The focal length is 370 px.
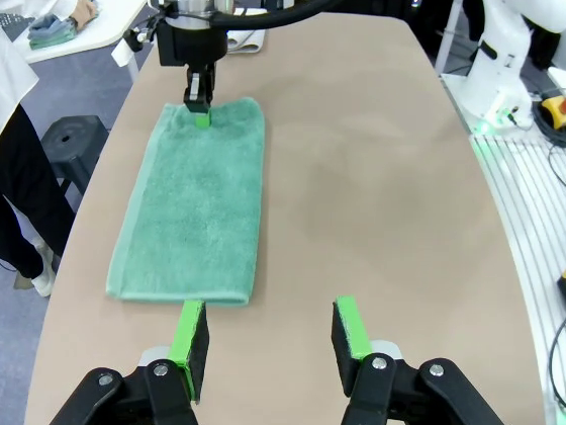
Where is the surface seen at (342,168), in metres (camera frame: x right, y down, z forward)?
(0.083, -0.062, 0.509)

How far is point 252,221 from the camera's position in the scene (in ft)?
1.447

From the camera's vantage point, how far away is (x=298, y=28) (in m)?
0.762

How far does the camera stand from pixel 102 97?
6.865 ft

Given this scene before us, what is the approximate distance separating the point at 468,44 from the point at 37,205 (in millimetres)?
2938

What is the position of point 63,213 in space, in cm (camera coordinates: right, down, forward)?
(-67.1, -0.1, 98.3)

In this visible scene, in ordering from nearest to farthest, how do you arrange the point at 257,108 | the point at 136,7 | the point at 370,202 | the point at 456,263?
1. the point at 456,263
2. the point at 370,202
3. the point at 257,108
4. the point at 136,7

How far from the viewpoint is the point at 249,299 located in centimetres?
39.5

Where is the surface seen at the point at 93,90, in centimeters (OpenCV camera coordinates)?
(-126.6, -82.6, 214.4)

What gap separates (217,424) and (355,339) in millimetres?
275

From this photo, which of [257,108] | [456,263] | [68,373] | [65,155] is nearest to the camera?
[68,373]

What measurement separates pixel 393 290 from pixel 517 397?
0.663ft

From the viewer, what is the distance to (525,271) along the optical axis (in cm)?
56.5

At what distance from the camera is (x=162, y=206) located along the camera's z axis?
0.463 meters

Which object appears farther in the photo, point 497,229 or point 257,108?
point 257,108

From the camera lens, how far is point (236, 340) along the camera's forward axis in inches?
14.47

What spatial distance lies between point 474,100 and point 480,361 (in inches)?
25.59

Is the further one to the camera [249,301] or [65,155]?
[65,155]

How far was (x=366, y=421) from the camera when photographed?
0.076 metres

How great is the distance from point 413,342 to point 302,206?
0.708 ft

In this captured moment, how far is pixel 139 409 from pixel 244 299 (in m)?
0.296

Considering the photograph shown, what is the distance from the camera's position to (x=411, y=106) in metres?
0.599

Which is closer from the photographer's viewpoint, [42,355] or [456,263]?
[42,355]
